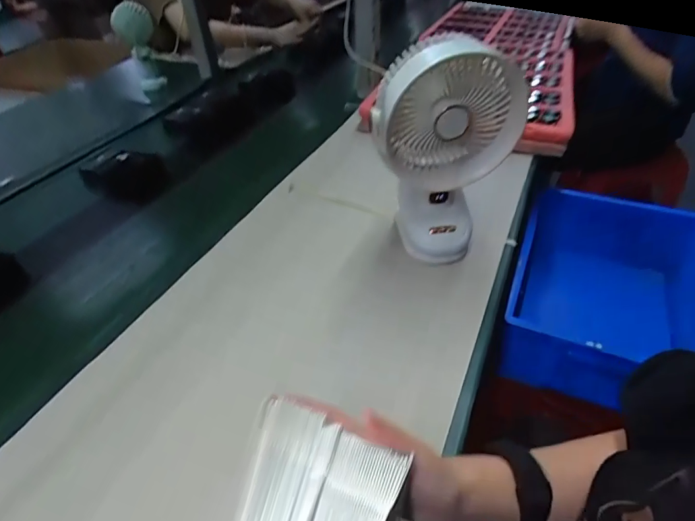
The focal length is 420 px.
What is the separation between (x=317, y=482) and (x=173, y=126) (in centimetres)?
90.9

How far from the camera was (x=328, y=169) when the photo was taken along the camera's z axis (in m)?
1.00

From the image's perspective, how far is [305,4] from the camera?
1.50m

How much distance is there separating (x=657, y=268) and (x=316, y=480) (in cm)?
91.2

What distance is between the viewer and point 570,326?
0.88 m

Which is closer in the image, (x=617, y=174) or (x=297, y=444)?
(x=297, y=444)

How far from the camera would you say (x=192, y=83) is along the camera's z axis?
4.507ft

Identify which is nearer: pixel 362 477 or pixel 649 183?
pixel 362 477

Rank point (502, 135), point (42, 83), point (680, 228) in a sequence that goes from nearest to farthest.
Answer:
point (502, 135)
point (680, 228)
point (42, 83)

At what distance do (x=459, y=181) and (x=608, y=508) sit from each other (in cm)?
34.8

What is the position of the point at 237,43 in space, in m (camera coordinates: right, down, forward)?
(-0.335, -0.661, 1.281)

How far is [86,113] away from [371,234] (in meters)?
1.59

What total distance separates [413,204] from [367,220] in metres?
0.12

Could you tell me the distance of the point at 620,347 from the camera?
894 millimetres

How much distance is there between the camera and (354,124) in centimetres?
83.6

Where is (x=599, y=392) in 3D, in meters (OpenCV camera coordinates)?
(0.395, 0.207, 0.659)

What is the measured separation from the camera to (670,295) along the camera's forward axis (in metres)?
0.88

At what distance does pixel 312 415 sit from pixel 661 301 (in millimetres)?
920

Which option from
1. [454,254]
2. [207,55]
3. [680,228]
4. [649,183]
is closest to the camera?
[454,254]

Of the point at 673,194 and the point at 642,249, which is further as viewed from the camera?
the point at 673,194

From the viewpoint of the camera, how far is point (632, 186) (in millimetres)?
1256

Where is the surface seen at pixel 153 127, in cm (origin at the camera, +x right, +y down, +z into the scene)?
(-42.9, -29.3, 92.7)

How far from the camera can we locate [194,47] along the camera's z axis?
1129 mm
